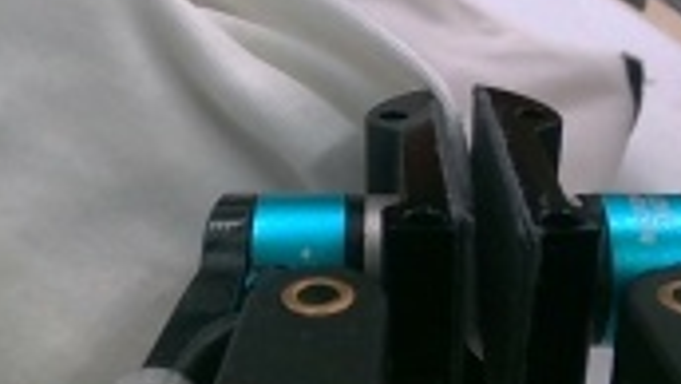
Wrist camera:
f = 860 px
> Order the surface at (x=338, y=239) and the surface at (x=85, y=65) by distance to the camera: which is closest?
The surface at (x=338, y=239) is closest.
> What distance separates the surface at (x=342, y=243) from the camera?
8.1 cm, roughly.
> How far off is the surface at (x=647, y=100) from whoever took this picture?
That's 35.8 cm.
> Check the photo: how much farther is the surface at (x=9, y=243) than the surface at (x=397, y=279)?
By about 2.8 cm.
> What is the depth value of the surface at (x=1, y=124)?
11.0 cm from the camera.
